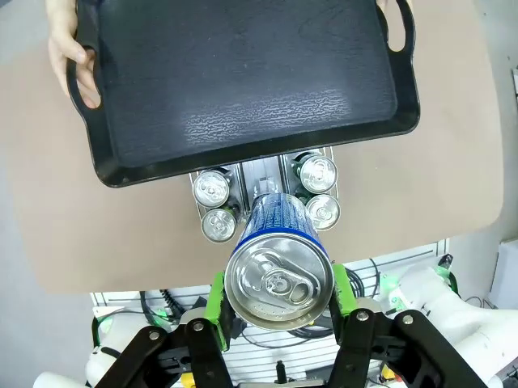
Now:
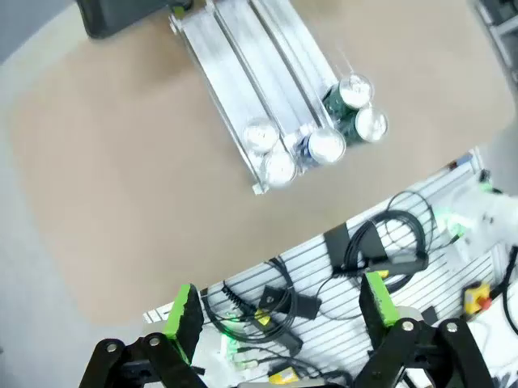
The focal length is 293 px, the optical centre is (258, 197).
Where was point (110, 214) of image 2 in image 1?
[71, 200]
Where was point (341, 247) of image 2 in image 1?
hidden
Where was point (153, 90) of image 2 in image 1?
hidden
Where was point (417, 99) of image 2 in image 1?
[396, 180]
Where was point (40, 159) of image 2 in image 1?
[22, 126]
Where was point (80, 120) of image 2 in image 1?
[63, 102]
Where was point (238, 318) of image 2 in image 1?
[167, 317]
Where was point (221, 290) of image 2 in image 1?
[158, 289]
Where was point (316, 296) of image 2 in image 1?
[243, 320]
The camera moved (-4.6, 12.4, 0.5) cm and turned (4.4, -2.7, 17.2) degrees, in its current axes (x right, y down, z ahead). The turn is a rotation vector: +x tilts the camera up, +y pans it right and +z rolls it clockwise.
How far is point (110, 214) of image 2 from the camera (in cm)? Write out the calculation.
In image 1: (71, 200)
Lens distortion: too large to triangulate
Estimated depth ≈ 53.5 cm
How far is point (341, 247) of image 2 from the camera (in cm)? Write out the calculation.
In image 1: hidden, so can't triangulate
Estimated depth ≈ 68.4 cm
